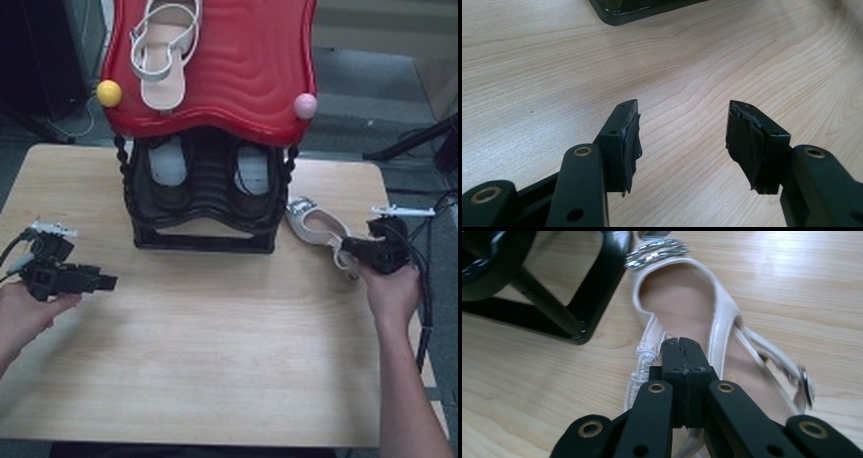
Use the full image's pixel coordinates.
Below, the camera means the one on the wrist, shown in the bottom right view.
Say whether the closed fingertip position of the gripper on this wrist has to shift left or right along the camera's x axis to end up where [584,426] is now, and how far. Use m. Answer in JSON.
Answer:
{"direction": "left", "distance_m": 0.031}

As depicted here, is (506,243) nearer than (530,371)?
Yes

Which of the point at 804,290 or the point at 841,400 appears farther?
the point at 804,290

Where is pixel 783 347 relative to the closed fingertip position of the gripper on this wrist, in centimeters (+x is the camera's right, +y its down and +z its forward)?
(9.2, -0.4, 5.7)

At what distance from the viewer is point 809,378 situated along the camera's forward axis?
6.05 inches

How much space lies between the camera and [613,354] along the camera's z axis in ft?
0.654

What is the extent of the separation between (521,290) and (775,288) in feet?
0.705

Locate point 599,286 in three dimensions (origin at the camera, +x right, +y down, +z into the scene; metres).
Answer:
(-0.071, -0.065, 0.229)

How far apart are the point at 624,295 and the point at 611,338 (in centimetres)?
5.5

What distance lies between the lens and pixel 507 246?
4.79 inches

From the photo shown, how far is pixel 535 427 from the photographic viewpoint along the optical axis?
182 millimetres

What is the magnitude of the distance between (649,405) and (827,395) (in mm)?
150

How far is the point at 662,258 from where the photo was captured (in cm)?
18.7

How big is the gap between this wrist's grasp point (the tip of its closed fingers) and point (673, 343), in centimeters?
1.1

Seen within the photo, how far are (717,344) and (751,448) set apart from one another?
0.319 ft

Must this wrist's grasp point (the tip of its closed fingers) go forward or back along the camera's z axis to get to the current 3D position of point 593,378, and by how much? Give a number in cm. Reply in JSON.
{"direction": "forward", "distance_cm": 8.0}

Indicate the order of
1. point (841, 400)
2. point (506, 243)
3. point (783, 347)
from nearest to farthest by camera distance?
point (506, 243) < point (841, 400) < point (783, 347)

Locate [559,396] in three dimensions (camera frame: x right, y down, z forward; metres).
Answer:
(-0.095, 0.049, 0.191)

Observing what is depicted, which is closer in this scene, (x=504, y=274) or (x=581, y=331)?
(x=504, y=274)

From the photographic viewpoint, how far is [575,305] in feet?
0.732

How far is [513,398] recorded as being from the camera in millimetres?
201

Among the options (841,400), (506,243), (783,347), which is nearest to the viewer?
(506,243)

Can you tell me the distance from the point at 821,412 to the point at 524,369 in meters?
0.267

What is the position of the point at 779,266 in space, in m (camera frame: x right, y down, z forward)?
(0.118, -0.078, 0.205)

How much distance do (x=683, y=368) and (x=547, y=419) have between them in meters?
0.160

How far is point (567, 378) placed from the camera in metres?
0.198

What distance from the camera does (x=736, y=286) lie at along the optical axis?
0.673 ft
